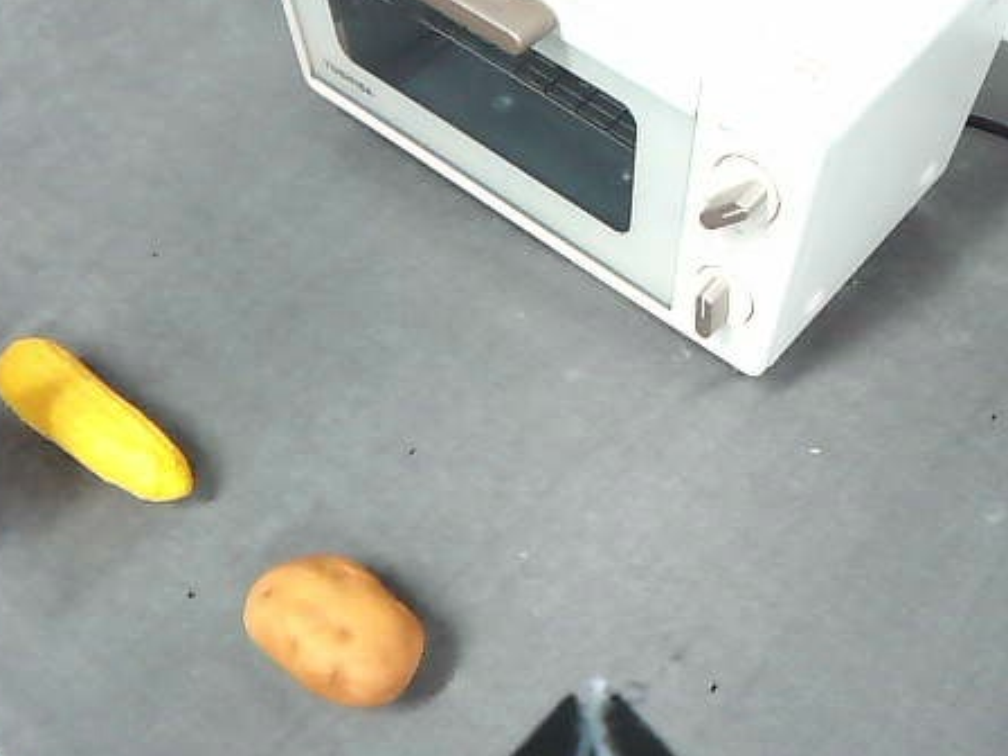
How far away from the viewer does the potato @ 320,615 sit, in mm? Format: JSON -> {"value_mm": 479}
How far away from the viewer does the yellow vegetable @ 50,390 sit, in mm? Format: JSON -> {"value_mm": 550}
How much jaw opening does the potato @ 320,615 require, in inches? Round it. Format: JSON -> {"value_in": 2}
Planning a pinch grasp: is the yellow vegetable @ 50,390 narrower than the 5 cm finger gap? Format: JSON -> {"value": true}
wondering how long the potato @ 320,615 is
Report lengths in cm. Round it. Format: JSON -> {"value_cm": 9}
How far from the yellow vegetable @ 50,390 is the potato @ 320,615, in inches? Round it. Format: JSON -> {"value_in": 8}
